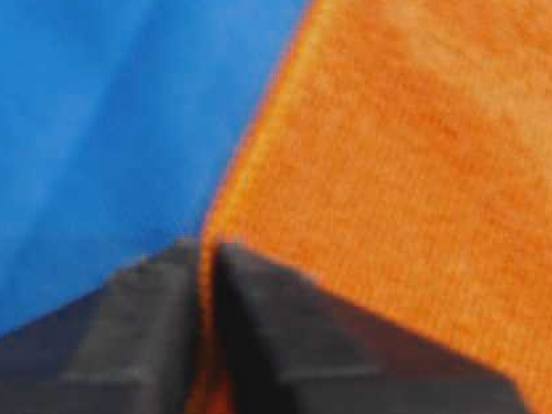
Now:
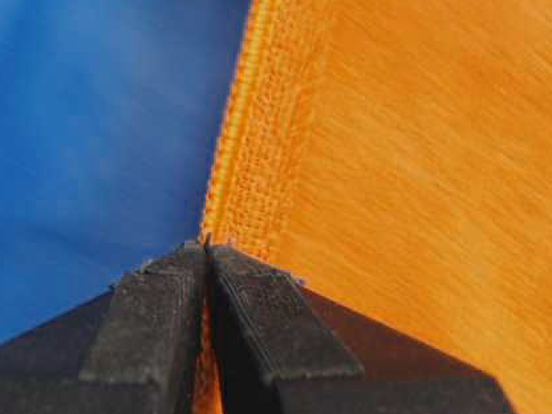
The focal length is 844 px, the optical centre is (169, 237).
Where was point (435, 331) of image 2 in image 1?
out of view
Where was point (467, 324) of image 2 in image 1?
out of view
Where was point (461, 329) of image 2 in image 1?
out of view
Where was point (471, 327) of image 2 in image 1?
out of view
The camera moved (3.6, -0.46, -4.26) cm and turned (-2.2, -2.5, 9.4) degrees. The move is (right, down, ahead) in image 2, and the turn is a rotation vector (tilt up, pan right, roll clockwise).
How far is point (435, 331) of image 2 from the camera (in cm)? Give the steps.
Match in image 1: out of view, so can't triangulate
Depth by eye: about 19.2 cm
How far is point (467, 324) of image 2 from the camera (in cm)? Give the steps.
Match in image 1: out of view, so can't triangulate
Depth by eye: about 19.2 cm
